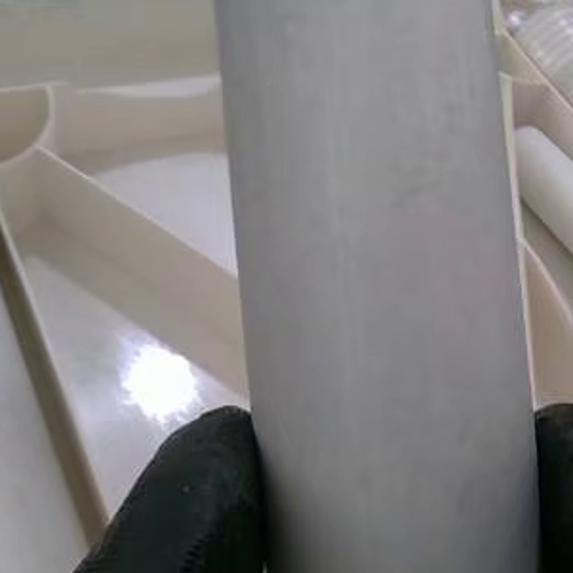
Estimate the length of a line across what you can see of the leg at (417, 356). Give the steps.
True size ≈ 3.1 cm
Edge pixels: (249, 372), (526, 347)
Apparent size = sqrt((526 - 249)^2 + (372 - 347)^2) = 278 px
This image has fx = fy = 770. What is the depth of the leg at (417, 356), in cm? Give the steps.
Depth = focal length * true size / apparent size = 770 * 3.1 / 278 = 8.6 cm
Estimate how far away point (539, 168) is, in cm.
31.0
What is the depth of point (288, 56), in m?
0.083
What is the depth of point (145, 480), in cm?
7.9
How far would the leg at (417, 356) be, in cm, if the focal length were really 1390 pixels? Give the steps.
Depth = focal length * true size / apparent size = 1390 * 3.1 / 278 = 15.5 cm
